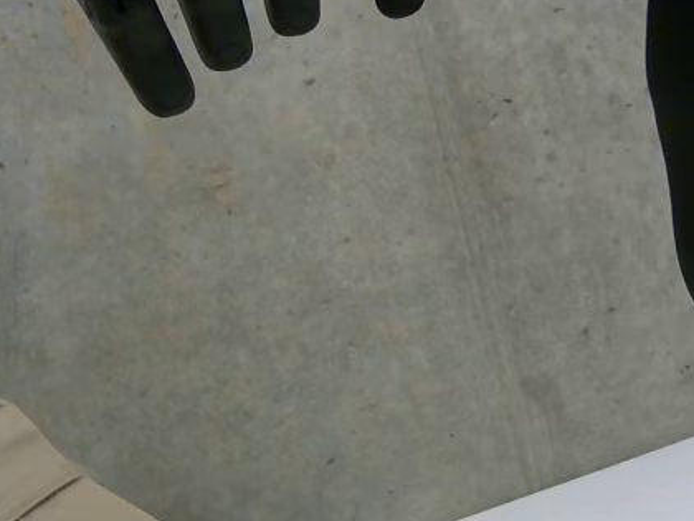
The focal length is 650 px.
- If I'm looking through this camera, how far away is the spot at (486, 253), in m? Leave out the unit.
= 0.702
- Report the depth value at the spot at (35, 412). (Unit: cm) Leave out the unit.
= 65.3
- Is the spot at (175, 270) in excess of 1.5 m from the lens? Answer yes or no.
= no
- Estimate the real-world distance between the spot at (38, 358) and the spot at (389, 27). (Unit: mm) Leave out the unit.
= 488
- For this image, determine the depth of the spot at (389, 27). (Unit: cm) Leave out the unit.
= 69.6
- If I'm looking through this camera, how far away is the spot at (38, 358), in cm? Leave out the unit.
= 65.6
